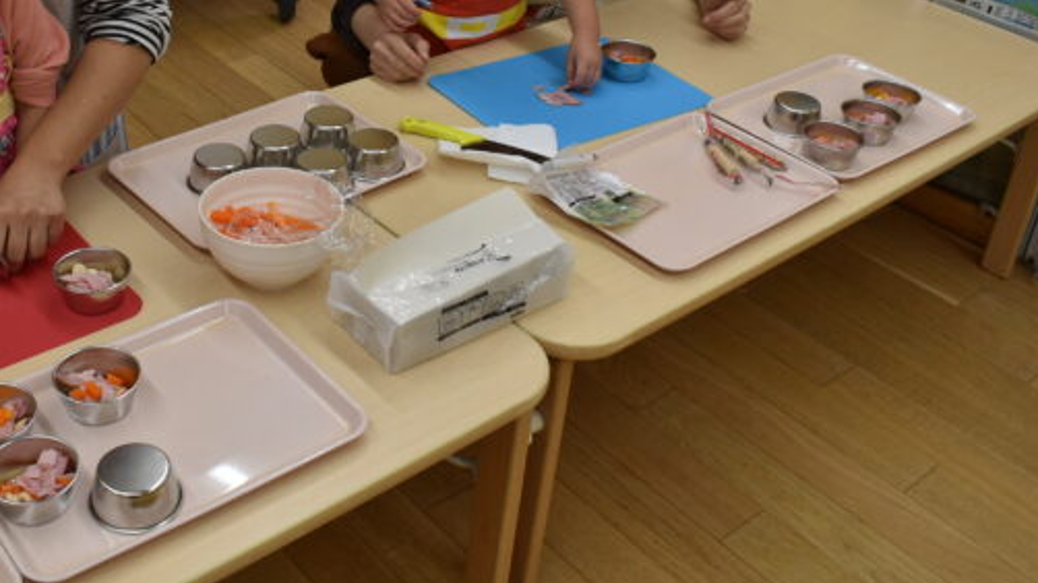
Q: Which is closest to the camera between the pink tray at (191, 428) and the white ceramic bowl at (290, 201)?
A: Should be the pink tray.
Q: What's the camera depth reading for the yellow-handled knife at (466, 139)?
A: Roughly 208 cm from the viewpoint.
Q: Which one is less deep in the scene, the surface at (852, 288) or the surface at (929, 143)?
A: That would be the surface at (929, 143).
Q: please estimate depth for the surface at (102, 191)
A: It's about 199 cm away.
